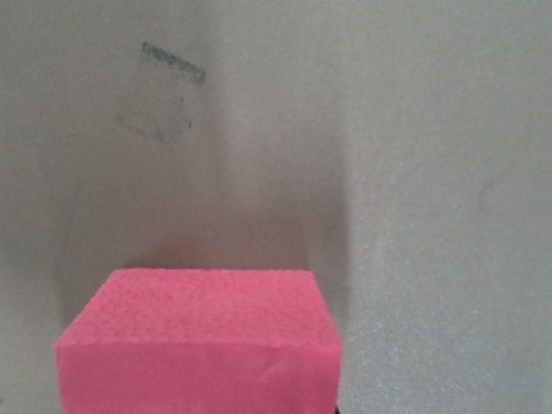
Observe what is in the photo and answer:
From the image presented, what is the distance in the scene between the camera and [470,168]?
0.555 ft

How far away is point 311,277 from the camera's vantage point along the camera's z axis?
6.55 inches

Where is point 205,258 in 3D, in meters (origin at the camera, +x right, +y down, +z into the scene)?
(-0.021, 0.016, 0.170)

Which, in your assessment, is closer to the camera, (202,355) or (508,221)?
(202,355)

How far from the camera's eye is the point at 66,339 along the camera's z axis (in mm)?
115

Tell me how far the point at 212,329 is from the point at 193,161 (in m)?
0.060

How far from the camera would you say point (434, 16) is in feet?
0.531

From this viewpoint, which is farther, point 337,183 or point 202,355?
point 337,183

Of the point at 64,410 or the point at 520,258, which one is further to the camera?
the point at 520,258

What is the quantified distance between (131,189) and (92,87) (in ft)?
0.102

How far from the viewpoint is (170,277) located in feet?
0.528

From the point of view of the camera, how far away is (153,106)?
0.534ft

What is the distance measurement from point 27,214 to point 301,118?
0.282 ft

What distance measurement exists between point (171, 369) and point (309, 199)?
0.071 m

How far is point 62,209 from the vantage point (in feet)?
0.546

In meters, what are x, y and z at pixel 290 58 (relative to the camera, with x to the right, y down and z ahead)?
(0.004, -0.042, 0.162)

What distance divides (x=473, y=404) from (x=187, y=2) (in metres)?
0.149

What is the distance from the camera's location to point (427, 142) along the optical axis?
16.7cm

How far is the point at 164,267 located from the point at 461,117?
97mm

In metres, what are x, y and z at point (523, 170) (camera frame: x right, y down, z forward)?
(0.072, -0.011, 0.170)

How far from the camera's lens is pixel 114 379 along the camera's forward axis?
0.114 metres
